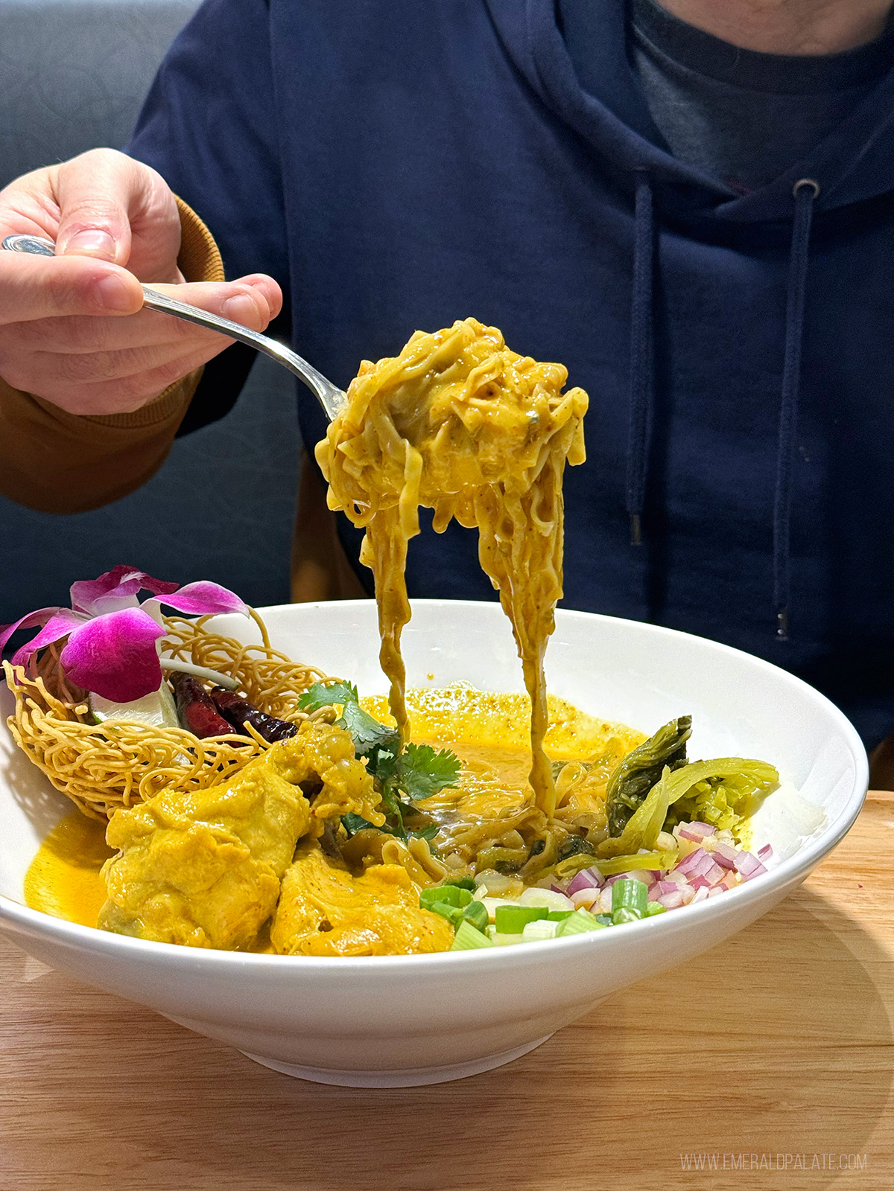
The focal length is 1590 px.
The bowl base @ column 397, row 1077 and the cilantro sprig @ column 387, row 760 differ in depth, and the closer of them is the bowl base.
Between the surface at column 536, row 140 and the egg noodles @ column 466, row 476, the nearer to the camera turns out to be the egg noodles @ column 466, row 476.
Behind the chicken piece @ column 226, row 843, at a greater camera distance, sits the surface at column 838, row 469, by 270 mm.
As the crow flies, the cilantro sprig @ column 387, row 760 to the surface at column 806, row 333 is 301 mm.
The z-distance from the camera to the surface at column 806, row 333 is 682 mm.
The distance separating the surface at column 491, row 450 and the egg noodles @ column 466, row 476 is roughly 12 mm.
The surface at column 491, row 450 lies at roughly 474 mm from the camera.
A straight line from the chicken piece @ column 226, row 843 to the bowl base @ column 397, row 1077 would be 75 mm long.
